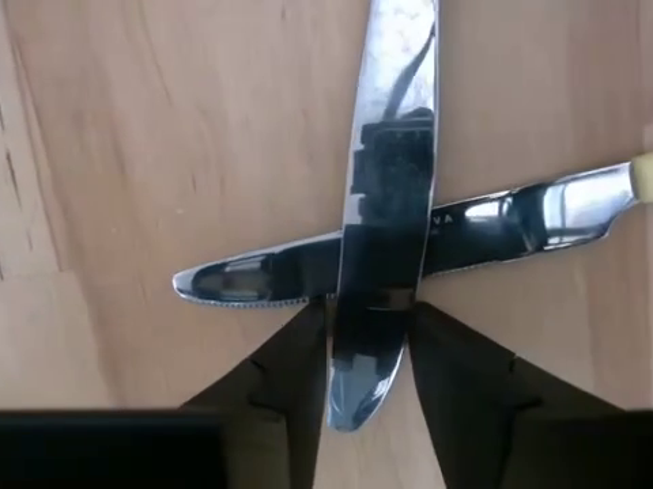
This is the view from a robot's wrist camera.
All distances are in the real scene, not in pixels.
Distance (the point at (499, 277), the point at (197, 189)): 57 millimetres
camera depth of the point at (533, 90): 74 millimetres
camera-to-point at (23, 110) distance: 77 millimetres
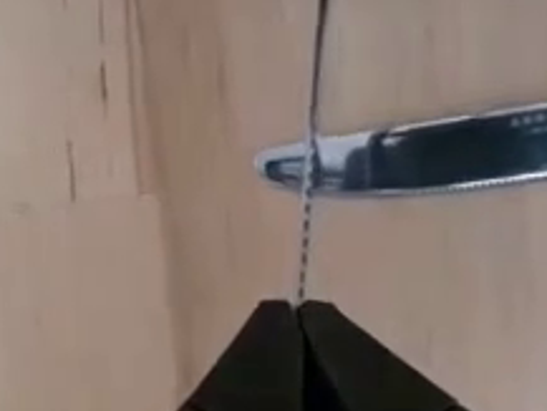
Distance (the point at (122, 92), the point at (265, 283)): 55 millimetres
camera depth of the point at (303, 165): 182 millimetres
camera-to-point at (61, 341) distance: 195 millimetres
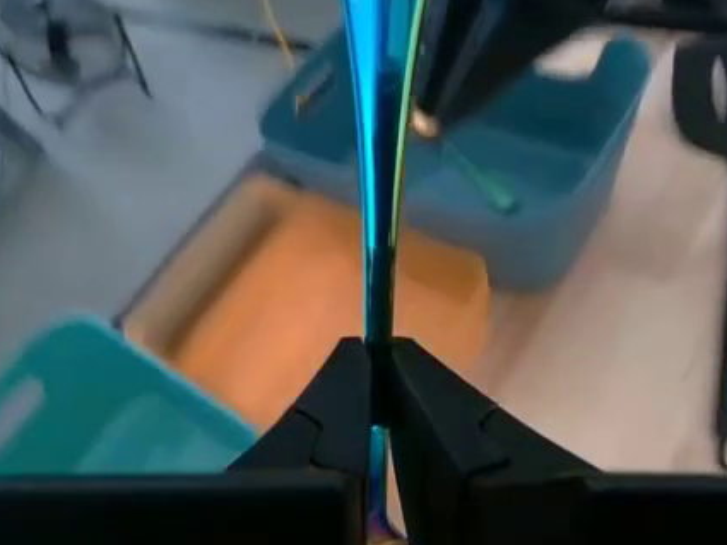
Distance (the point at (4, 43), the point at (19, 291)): 1126 millimetres
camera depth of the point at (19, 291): 1969 millimetres
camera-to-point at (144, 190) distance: 2094 millimetres
